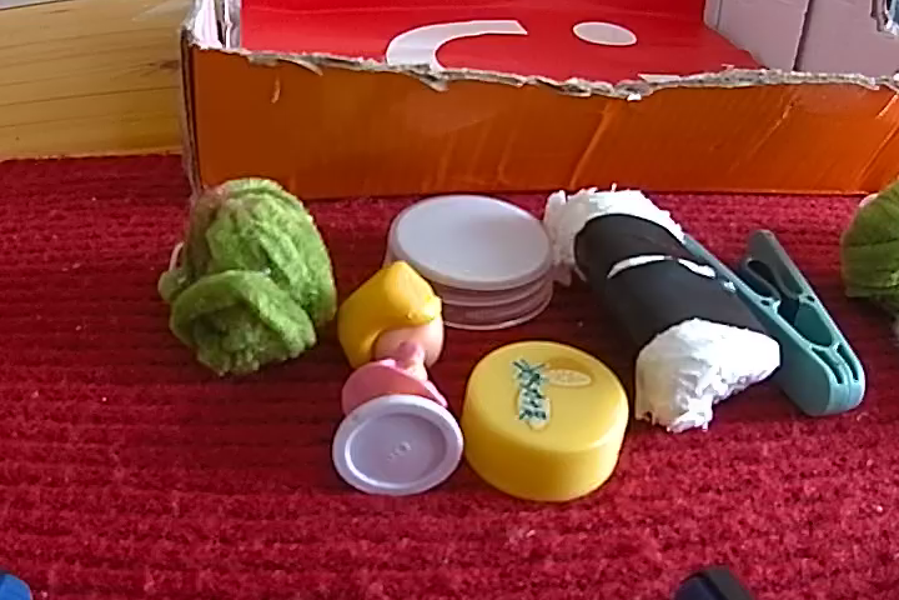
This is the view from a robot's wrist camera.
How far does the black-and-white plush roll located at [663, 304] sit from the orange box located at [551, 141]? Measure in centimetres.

6.9cm

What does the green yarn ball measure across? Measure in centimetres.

3.3cm

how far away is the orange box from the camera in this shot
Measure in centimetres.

19.0cm

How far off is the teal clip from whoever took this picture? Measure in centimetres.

15.2cm

